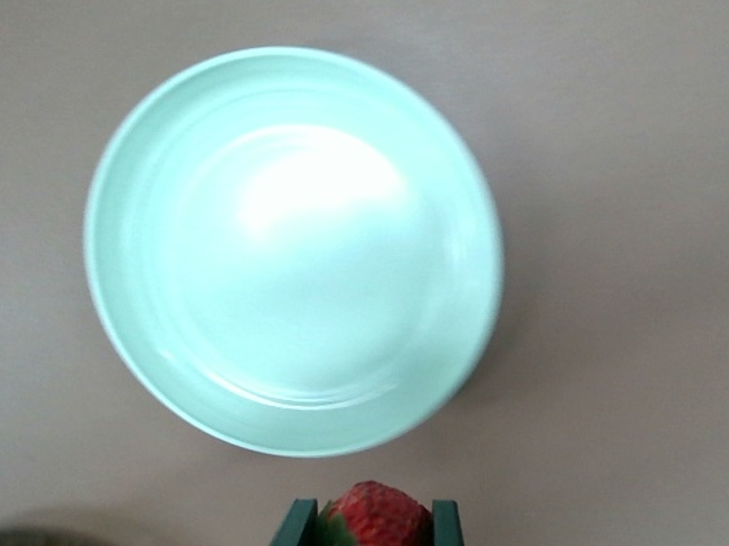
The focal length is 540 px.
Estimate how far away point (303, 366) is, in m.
0.290
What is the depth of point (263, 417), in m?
0.289
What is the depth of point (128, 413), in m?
0.305
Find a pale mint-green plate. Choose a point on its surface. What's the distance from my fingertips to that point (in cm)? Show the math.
Where the fingertips would meet: at (372, 530), depth ≈ 16.4 cm
Pale mint-green plate: at (293, 246), depth ≈ 27.4 cm
Ahead = object depth - fingertip depth = 27.4 - 16.4 = 11.0 cm
Right of the fingertips ≈ -4.7 cm
Down from the fingertips ≈ -10.5 cm
Total distance = √(ahead² + right² + down²) = √(11.0² + (-4.7)² + (-10.5)²) = 15.9 cm
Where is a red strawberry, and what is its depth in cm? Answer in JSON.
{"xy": [376, 530], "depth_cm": 13.5}
